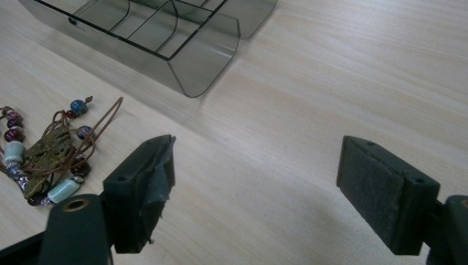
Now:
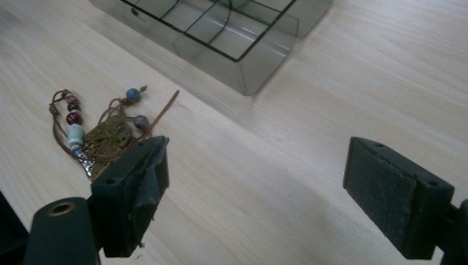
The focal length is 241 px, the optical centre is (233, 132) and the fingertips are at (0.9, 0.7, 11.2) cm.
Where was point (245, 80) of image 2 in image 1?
[181, 78]
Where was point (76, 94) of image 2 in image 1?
[19, 111]
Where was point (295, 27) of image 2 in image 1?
[236, 27]
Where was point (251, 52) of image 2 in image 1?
[183, 50]
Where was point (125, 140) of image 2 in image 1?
[63, 152]
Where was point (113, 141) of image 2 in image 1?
[51, 154]
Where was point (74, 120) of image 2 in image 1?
[14, 137]
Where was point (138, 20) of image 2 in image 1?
[79, 31]
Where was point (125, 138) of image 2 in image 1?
[63, 149]
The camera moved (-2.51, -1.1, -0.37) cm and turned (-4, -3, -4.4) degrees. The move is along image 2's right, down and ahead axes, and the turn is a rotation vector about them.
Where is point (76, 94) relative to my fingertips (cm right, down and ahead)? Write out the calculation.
Match in image 1: (19, 111)
Lens distortion: small
Without the rotation = (19, 111) rotated by (4, 3, 4.4) degrees = (41, 80)
Parallax in x = 41 - 76 = -35 px
Pixels from centre = 41 - 233 = -192 px
Depth = (focal length * move right - pixels from centre * move ahead) / parallax = (241 * (-2.51) - (-192) * (-0.37)) / (-35) = (-604.91 - 71.04) / (-35) = -675.95 / (-35) = 19.3 cm
Right of the camera = (x - centre x) * depth / focal length = (76 - 233) * 19.3 / 241 = -12.6 cm
Down from the camera = (y - centre y) * depth / focal length = (94 - 132) * 19.3 / 241 = -3.0 cm
Offset = (right, down, depth) - fingertips = (-12.6, -3.0, 19.3) - (0.9, 0.7, 11.2) = (-13.5, -3.7, 8.1) cm
Between the fingers? no
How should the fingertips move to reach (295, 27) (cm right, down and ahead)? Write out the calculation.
Match in image 1: (236, 27)
Lens distortion: small
Without the rotation = (236, 27) rotated by (4, 3, 4.4) degrees = (258, 7)
Parallax in x = 258 - 295 = -37 px
Pixels from centre = 258 - 233 = 25 px
Depth = (focal length * move right - pixels from centre * move ahead) / parallax = (241 * (-2.51) - 25 * (-0.37)) / (-37) = (-604.91 - (-9.25)) / (-37) = -595.66 / (-37) = 16.1 cm
Right of the camera = (x - centre x) * depth / focal length = (295 - 233) * 16.1 / 241 = 4.1 cm
Down from the camera = (y - centre y) * depth / focal length = (27 - 132) * 16.1 / 241 = -7.0 cm
Offset = (right, down, depth) - fingertips = (4.1, -7.0, 16.1) - (0.9, 0.7, 11.2) = (3.2, -7.7, 4.9) cm
Between the fingers? no
